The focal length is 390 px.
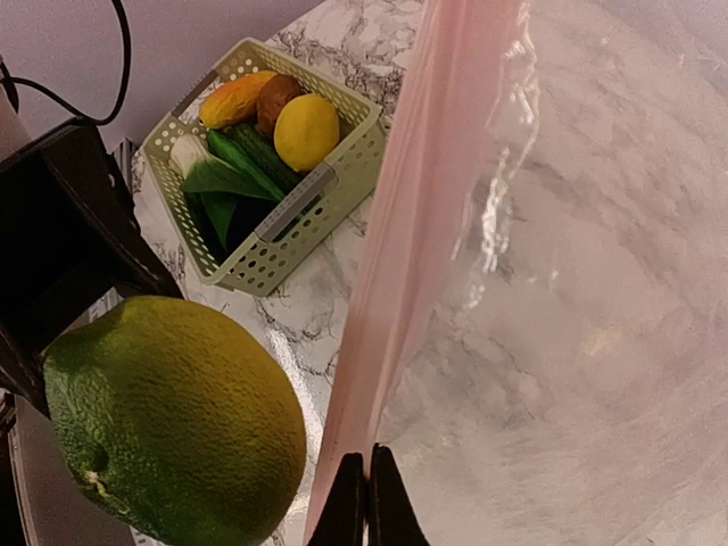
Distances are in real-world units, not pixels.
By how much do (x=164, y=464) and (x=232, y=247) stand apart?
31.0cm

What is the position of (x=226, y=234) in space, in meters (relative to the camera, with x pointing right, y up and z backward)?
(-0.116, 0.032, -0.344)

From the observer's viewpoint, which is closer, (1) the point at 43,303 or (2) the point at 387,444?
(1) the point at 43,303

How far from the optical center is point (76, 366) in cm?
6.3

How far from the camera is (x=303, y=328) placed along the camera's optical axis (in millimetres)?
360

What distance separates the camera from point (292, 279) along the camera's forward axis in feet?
1.259

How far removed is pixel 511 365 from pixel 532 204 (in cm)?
13.7

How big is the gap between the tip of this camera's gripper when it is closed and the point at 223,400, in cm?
4.3

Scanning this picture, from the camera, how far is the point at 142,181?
576 mm

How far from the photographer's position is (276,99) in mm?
409

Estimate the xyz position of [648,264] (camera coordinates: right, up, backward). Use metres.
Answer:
(0.235, 0.004, -0.253)

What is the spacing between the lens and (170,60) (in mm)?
577

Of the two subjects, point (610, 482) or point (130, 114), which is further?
point (130, 114)

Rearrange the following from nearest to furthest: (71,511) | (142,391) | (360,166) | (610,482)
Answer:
(142,391)
(610,482)
(360,166)
(71,511)

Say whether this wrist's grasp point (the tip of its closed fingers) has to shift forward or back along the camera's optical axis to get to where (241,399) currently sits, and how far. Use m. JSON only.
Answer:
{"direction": "back", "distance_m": 0.018}

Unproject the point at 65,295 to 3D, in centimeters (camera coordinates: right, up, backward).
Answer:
(-11.5, -1.0, -12.7)

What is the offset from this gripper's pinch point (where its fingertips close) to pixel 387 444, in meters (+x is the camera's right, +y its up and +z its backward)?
(0.025, -0.088, -0.202)

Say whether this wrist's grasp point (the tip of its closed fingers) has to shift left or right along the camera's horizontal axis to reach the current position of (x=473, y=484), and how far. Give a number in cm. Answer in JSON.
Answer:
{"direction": "right", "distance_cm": 8.9}

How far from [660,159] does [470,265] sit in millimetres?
209

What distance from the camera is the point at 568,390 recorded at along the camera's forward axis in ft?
0.829

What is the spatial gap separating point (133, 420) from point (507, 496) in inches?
10.95

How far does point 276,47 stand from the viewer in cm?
54.9

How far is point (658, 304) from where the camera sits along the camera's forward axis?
0.791 feet

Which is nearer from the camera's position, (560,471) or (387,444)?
(560,471)

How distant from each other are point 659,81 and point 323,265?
0.403 m

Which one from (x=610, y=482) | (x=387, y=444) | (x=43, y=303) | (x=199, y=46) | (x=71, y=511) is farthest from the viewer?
(x=199, y=46)

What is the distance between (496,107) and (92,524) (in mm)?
741
